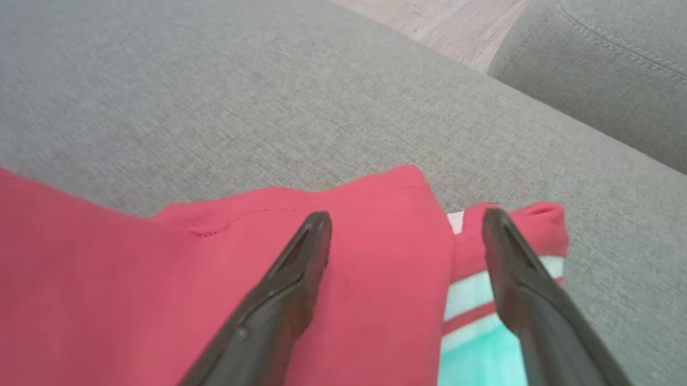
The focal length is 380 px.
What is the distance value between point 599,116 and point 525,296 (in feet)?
1.101

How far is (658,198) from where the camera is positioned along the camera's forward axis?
0.158 m

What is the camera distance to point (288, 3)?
0.944 ft

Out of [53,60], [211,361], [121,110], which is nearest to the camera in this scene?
[211,361]

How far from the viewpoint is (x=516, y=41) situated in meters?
0.380

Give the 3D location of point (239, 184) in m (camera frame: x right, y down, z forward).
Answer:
(-0.047, -0.004, 0.180)

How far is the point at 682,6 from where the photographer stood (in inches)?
11.04

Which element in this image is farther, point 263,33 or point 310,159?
point 263,33

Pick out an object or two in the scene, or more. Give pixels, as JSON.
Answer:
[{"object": "red cloth", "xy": [369, 284]}]

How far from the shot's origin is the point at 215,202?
0.173 metres

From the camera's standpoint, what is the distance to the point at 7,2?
1.079ft

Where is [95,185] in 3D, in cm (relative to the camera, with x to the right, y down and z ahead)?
(-11.4, -0.4, 19.0)

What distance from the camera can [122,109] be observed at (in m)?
0.221

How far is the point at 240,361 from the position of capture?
0.069 meters

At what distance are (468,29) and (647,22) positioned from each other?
62.1 cm

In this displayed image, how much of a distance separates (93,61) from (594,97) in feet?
1.293

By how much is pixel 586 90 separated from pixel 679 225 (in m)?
0.223

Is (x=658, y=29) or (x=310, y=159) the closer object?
(x=310, y=159)
